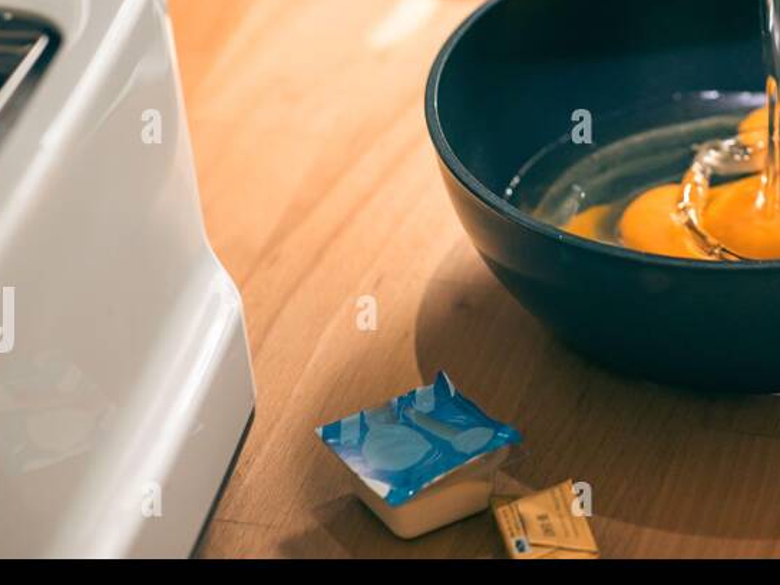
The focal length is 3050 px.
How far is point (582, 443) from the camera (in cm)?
90.4
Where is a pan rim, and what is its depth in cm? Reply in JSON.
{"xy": [743, 264], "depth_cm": 85.5}
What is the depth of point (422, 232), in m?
0.989
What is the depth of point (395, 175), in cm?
101.7
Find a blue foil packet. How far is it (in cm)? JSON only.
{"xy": [415, 439], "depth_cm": 88.2}
